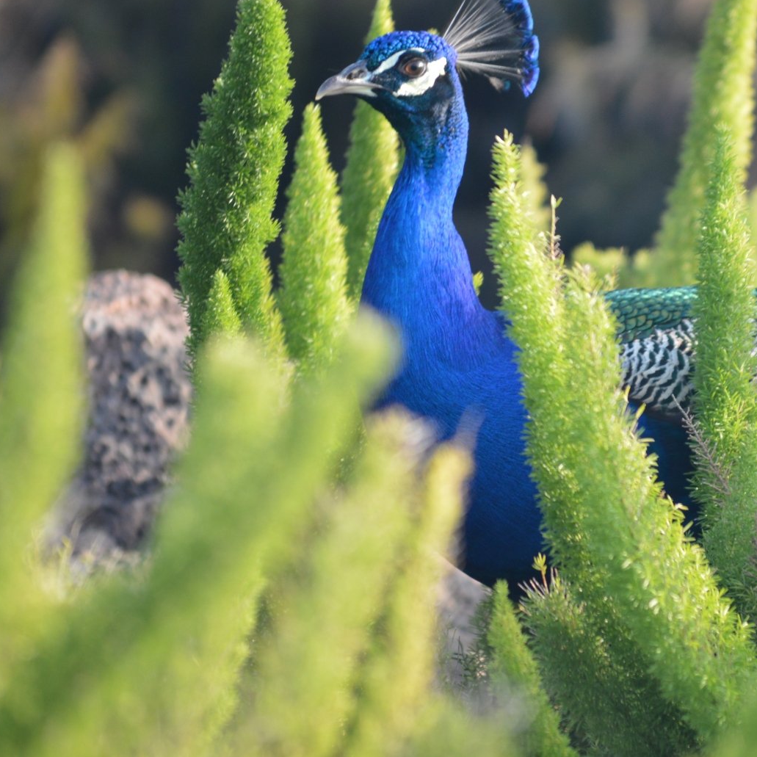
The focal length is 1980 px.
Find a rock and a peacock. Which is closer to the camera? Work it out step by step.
Rock: pixel (127, 415), depth ~ 138.4 cm
Peacock: pixel (477, 335), depth ~ 122.7 cm
Comparison: 122.7 < 138.4
Closer to the camera: peacock
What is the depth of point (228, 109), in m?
1.037
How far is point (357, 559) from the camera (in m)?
0.732
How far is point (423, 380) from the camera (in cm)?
120.0
